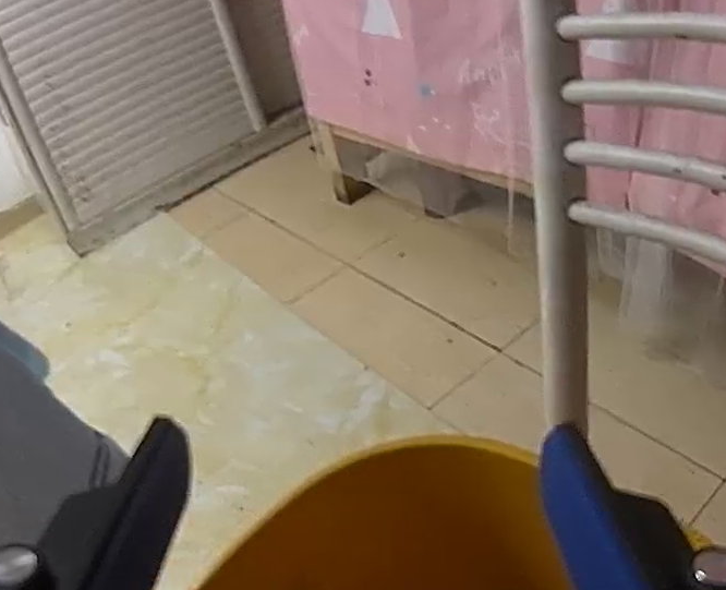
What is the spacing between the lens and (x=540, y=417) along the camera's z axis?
3.630 feet

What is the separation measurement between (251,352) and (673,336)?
85.6cm

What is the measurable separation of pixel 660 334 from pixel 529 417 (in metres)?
0.273

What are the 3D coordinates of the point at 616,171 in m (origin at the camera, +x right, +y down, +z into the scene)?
(0.410, -0.197, 1.020)

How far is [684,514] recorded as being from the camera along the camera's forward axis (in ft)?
2.878

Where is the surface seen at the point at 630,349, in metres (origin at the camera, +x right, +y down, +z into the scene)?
(0.487, 0.101, 1.156)

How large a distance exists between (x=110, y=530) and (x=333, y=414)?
1166 millimetres

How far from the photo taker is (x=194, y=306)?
5.331 feet

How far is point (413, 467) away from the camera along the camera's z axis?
30.4cm

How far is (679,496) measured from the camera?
35.56 inches

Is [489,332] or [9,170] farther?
[9,170]

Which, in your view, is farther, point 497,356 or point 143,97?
point 143,97

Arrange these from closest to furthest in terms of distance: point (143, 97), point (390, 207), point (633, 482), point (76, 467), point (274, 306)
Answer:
point (76, 467)
point (633, 482)
point (274, 306)
point (390, 207)
point (143, 97)

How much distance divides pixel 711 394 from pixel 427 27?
2.830 feet

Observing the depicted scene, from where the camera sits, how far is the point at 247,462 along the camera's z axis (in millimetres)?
1181

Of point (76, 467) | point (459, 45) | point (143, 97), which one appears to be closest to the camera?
point (76, 467)

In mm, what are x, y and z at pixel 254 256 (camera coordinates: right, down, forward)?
(-284, -100, 1745)

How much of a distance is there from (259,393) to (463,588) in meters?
1.007

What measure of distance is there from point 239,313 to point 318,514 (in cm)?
128.8

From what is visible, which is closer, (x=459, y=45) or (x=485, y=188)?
(x=459, y=45)

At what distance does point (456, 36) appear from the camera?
1.201 metres

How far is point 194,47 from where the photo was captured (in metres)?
1.967

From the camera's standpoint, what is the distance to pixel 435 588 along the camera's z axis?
351 mm
